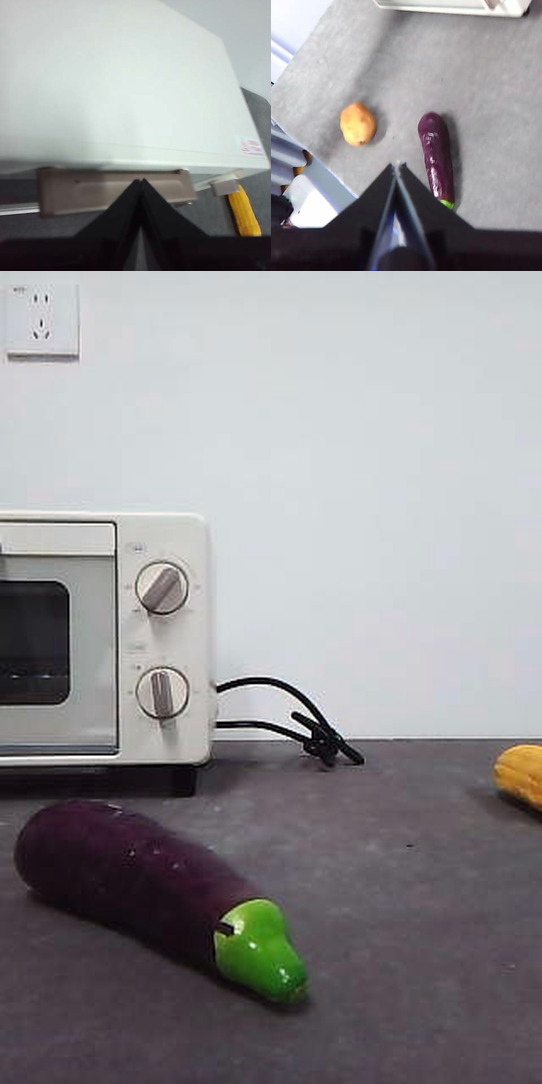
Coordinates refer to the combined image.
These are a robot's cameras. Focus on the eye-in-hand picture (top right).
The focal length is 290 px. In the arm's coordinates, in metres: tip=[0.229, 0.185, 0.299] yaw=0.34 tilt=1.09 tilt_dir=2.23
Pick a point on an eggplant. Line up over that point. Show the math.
Eggplant: at (436, 157)
Where the gripper would land: (525, 266)
Offset right in the image ≈ -0.082 m
Offset up in the image ≈ 0.141 m
Image right, in the arm's axes = (cos(yaw), sin(yaw)) = (cos(0.34), sin(0.34)) = (0.943, 0.333)
Image up, in the arm's axes = (-sin(yaw), cos(yaw)) = (-0.333, 0.943)
Move = offset right × image right + offset up × image up = -0.082 × (0.943, 0.333) + 0.141 × (-0.333, 0.943) = (-0.124, 0.106) m
Target = tip + move = (0.229, 0.185) + (-0.124, 0.106) = (0.105, 0.291) m
Length of the move = √((-0.124)² + 0.106²) = 0.163 m
Lined up before the move (within 0.02 m)? 0.163 ≥ 0.02, so no
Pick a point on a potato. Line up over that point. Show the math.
Potato: at (358, 123)
Where the gripper would land: (525, 266)
Offset right in the image ≈ -0.218 m
Offset up in the image ≈ 0.234 m
Image right, in the arm's axes = (cos(yaw), sin(yaw)) = (cos(0.34), sin(0.34)) = (0.943, 0.333)
Image up, in the arm's axes = (-sin(yaw), cos(yaw)) = (-0.333, 0.943)
Move = offset right × image right + offset up × image up = -0.218 × (0.943, 0.333) + 0.234 × (-0.333, 0.943) = (-0.283, 0.148) m
Target = tip + move = (0.229, 0.185) + (-0.283, 0.148) = (-0.054, 0.333) m
Length of the move = √((-0.283)² + 0.148²) = 0.319 m
Lined up before the move (within 0.02 m)? 0.319 ≥ 0.02, so no
